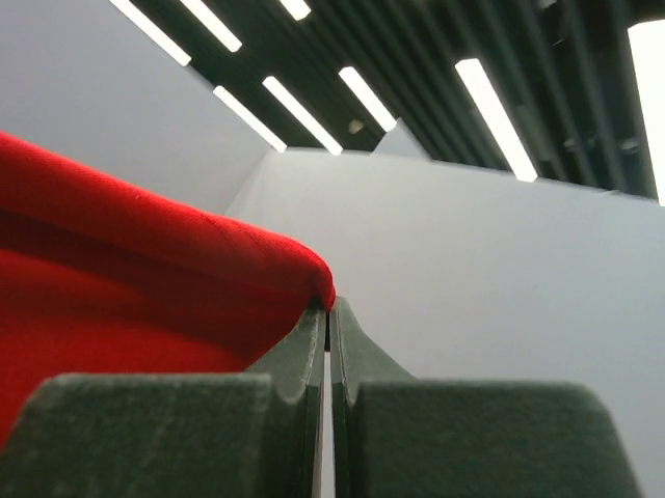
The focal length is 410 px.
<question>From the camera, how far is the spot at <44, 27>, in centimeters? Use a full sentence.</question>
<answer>The spot at <44, 27> sits 65.2 centimeters from the camera.</answer>
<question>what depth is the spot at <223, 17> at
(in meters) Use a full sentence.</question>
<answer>The spot at <223, 17> has a depth from the camera of 2.693 meters.</answer>
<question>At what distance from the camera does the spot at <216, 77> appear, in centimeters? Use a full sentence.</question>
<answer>The spot at <216, 77> appears at a camera distance of 319.4 centimeters.</answer>
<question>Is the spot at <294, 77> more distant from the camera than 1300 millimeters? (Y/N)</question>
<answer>Y</answer>
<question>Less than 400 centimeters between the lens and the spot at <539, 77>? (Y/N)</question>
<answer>Y</answer>
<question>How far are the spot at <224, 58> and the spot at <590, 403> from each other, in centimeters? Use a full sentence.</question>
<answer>The segment joining the spot at <224, 58> and the spot at <590, 403> has a length of 353.2 centimeters.</answer>
